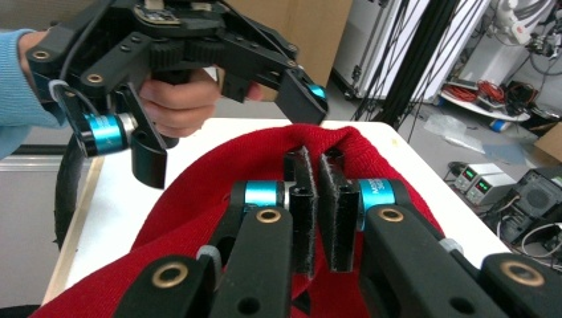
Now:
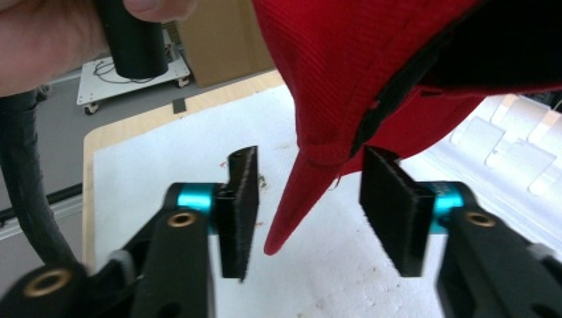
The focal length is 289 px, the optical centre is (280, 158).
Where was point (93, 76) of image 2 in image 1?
hidden
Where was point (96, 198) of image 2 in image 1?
[99, 181]
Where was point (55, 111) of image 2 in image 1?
hidden
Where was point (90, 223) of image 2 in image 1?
[87, 202]
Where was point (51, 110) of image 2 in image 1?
hidden
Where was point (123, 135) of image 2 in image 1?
hidden
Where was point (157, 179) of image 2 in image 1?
hidden
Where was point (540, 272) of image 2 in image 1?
on the gripper
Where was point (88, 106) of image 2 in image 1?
hidden
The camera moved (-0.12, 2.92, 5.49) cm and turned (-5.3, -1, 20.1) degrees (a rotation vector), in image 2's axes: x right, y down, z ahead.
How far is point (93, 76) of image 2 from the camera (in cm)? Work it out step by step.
In image 1: hidden, so can't triangulate
Depth by eye: about 187.3 cm
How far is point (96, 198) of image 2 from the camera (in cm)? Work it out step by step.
In image 1: (99, 181)
Lens distortion: small
Without the rotation = (99, 181) rotated by (5.3, 1, -20.1) degrees = (122, 213)
Shift in x = 122 - 96 = 26 px
Pixels from centre = 122 - 280 = -158 px
Depth = (focal length * move right - pixels from centre * move ahead) / shift = (289 * (-0.12) - (-158) * 5.49) / 26 = (-34.68 - (-867.42)) / 26 = 832.74 / 26 = 32.0 cm
